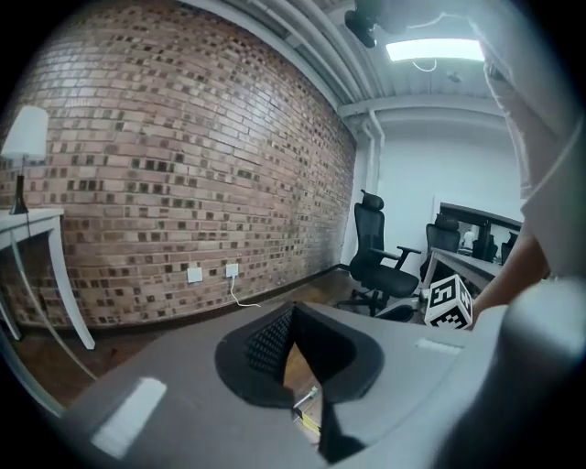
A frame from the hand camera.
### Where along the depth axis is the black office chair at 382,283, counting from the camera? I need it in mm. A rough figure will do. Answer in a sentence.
Looking through the camera, the black office chair at 382,283 is about 864 mm away.

